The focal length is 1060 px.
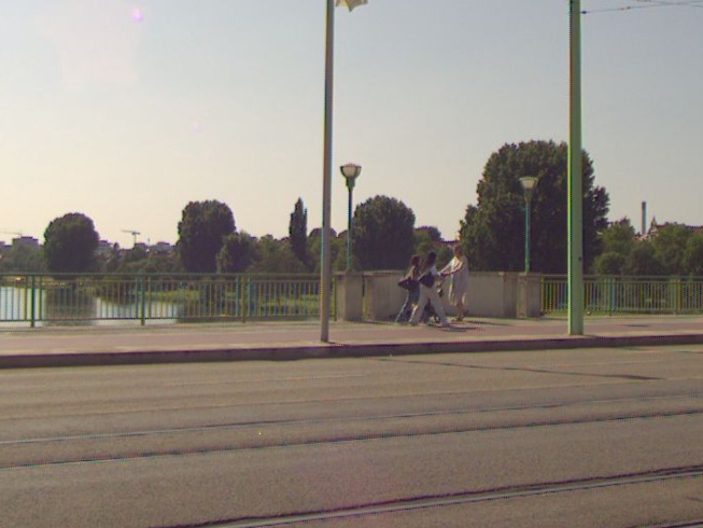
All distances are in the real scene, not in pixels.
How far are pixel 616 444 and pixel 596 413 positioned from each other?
60.6 inches

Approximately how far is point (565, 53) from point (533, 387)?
12.5 meters

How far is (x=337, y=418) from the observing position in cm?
885

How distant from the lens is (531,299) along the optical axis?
1088 inches

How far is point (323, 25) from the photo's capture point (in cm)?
1915

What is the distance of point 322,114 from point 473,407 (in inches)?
406

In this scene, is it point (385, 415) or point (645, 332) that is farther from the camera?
point (645, 332)

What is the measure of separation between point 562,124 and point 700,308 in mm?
8674

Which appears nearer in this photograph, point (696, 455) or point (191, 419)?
point (696, 455)

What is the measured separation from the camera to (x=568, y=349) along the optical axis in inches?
704

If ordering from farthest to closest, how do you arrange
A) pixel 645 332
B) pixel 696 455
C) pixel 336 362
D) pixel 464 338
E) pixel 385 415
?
pixel 645 332 → pixel 464 338 → pixel 336 362 → pixel 385 415 → pixel 696 455

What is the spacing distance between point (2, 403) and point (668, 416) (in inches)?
247

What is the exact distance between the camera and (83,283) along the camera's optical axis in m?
21.5

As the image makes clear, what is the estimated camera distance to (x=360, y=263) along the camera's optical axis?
2528 centimetres

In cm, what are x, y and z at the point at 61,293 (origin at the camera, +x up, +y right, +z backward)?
(-59, -598, -2144)

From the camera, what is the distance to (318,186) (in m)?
19.1

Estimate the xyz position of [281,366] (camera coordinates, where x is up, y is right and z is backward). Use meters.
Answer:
(-1.34, -0.97, -14.44)

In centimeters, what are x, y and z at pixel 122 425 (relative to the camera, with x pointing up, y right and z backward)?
(-125, -186, -847)

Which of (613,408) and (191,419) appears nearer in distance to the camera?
(191,419)

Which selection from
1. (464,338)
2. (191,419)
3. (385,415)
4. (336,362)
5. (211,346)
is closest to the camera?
(191,419)

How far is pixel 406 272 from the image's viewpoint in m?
23.9

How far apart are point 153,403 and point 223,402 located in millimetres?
640

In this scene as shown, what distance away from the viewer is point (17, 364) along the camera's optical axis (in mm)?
14542
